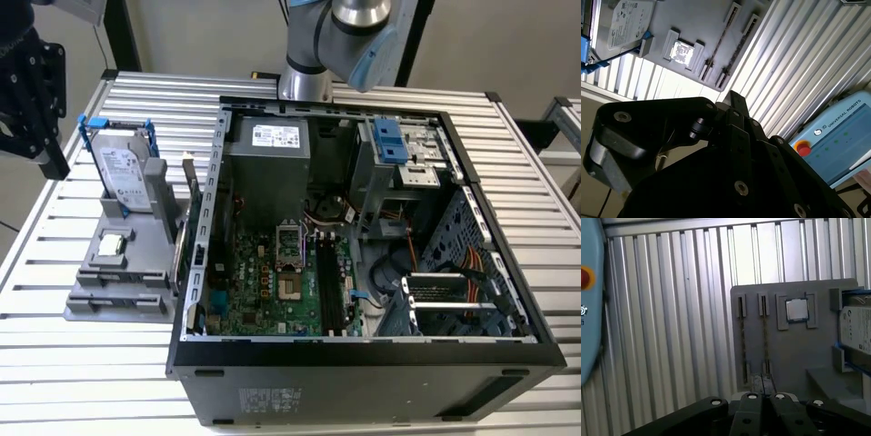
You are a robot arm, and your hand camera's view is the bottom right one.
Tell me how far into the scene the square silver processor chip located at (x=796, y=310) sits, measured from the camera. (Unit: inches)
Somewhere near 13.8 in.
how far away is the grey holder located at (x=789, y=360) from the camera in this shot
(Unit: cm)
It's roughly 36.6 cm from the lens.
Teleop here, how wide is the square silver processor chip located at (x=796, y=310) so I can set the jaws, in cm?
My estimate is 3.3 cm.
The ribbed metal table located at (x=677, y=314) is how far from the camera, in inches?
Approximately 14.7 in.
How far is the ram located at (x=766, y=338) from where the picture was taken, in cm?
Somewhere near 36.2 cm.
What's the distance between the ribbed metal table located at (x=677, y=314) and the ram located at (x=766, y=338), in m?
Roughly 0.152 m.
